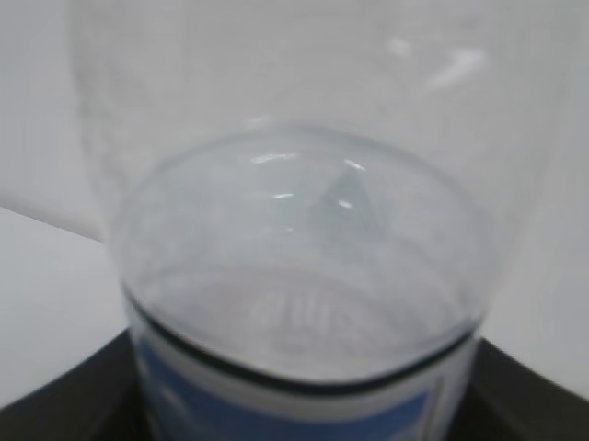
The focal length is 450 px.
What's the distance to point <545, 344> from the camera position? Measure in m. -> It's about 0.423 m away.
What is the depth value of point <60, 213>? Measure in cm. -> Estimated at 55.9 cm.
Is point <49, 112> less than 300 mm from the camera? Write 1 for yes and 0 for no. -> 0
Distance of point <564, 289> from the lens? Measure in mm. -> The camera is 400 mm from point <564, 289>.
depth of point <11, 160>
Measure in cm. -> Depth: 55.2 cm.
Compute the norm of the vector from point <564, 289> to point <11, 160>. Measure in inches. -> I'd say 24.2 in.
